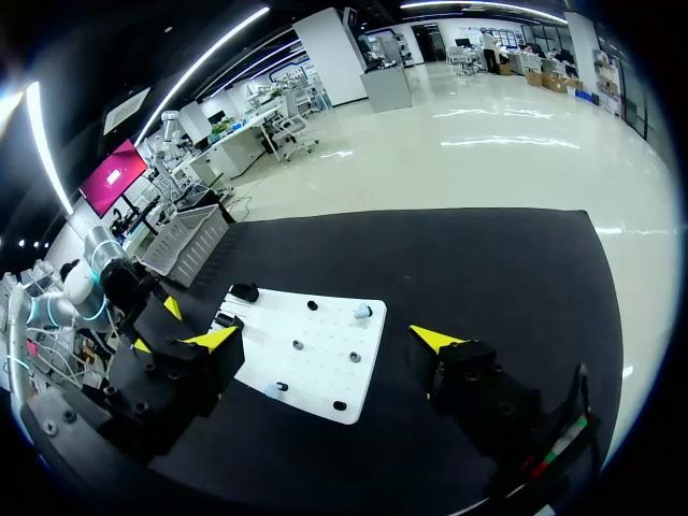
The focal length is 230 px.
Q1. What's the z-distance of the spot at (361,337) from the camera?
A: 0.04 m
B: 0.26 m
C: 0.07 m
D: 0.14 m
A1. B

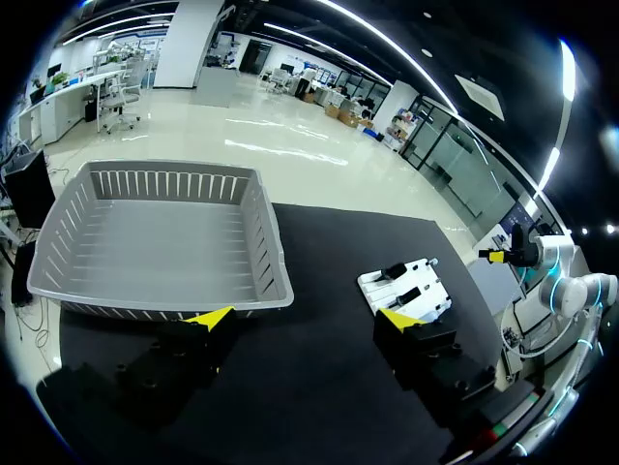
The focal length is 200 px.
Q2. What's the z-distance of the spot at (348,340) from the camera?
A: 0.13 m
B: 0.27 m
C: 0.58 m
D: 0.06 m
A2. B

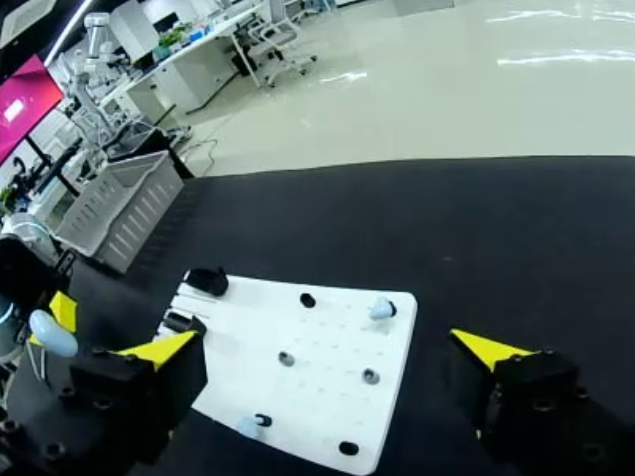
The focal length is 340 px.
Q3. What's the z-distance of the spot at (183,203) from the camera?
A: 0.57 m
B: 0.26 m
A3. A

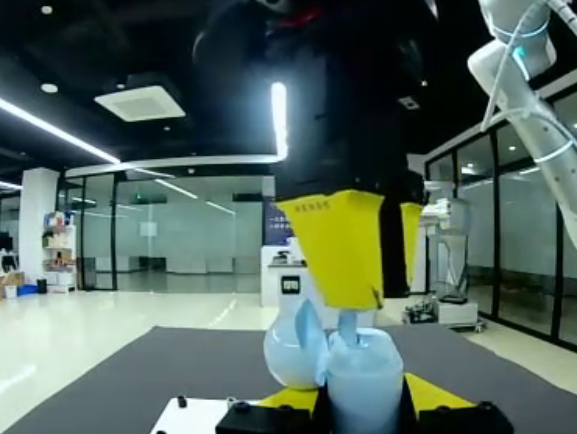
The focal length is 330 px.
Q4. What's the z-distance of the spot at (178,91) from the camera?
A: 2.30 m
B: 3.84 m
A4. B

